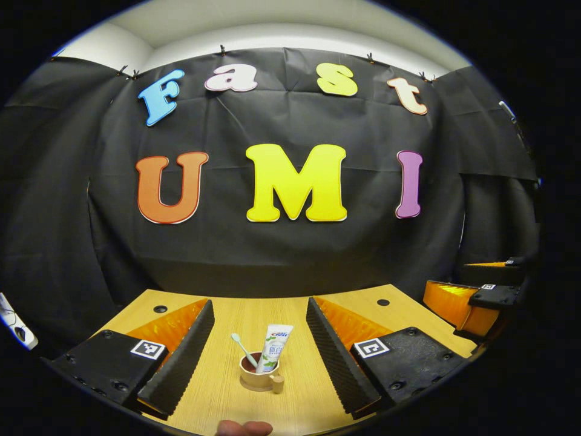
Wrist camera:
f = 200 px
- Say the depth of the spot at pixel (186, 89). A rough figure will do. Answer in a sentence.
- The photo places the spot at pixel (186, 89) at a depth of 556 millimetres.
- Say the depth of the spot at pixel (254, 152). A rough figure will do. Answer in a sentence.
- The photo places the spot at pixel (254, 152) at a depth of 617 millimetres.
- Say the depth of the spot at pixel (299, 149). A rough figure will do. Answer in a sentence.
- The photo places the spot at pixel (299, 149) at a depth of 637 millimetres.
